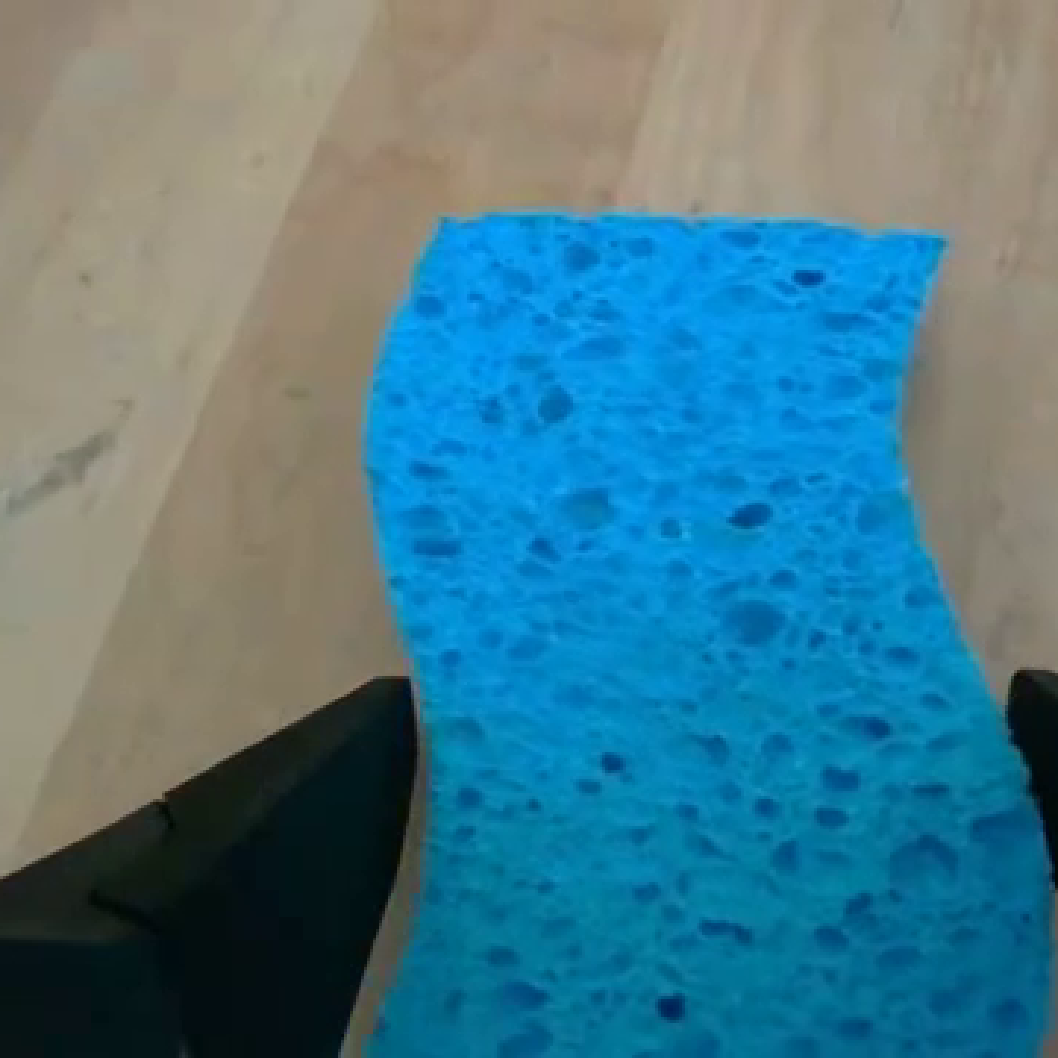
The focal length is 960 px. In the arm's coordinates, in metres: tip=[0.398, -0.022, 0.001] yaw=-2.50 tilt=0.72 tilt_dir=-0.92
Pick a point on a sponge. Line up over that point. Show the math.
Sponge: pixel (697, 592)
Where the gripper would land: (703, 705)
Error right in the image ≈ -0.001 m
Error up in the image ≈ 0.011 m
Image right, in the arm's axes = (cos(yaw), sin(yaw)) = (cos(-2.50), sin(-2.50)) = (-0.801, -0.598)
Image up, in the arm's axes = (-sin(yaw), cos(yaw)) = (0.598, -0.801)
Move = error right * image right + error up * image up = -0.001 * (-0.801, -0.598) + 0.011 * (0.598, -0.801) = (0.007, -0.008) m
Goal = tip + move = (0.398, -0.022) + (0.007, -0.008) = (0.405, -0.030) m
Length of the move = sqrt(0.007^2 + (-0.008)^2) = 0.011 m
Lined up before the move (within 0.02 m)? 0.011 < 0.02, so yes
